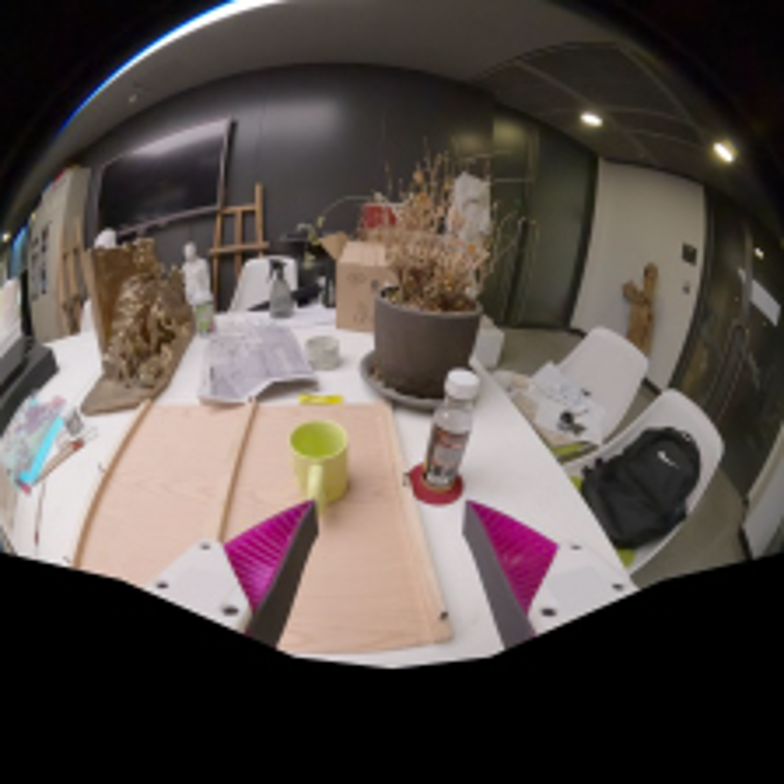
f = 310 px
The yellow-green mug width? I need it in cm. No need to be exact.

about 6cm

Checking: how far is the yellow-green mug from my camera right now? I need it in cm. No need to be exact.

about 36cm

